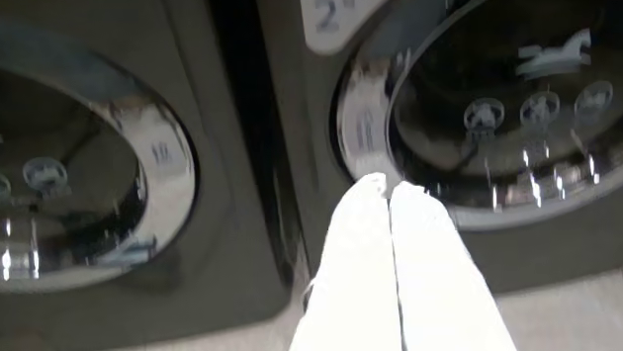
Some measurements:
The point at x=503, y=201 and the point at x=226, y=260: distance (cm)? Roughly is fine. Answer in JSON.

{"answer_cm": 46}

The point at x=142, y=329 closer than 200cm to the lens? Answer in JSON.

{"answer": true}

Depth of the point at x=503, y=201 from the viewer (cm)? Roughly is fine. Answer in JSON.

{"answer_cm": 101}

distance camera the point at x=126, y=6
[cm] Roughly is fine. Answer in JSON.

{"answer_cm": 68}

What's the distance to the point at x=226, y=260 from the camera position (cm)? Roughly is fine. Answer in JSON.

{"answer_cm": 109}

